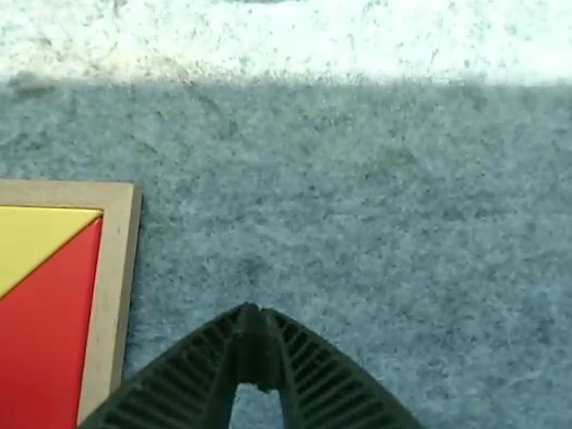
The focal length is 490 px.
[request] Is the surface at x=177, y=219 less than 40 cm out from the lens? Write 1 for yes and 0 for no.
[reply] 1
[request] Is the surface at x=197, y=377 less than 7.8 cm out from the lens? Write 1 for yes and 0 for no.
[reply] 0
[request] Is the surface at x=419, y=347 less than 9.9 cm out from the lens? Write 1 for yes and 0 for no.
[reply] 0
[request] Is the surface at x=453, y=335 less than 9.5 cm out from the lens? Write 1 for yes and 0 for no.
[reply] 0
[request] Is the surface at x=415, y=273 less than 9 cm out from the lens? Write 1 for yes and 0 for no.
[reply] 0
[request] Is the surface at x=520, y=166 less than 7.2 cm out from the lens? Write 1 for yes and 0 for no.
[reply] 0
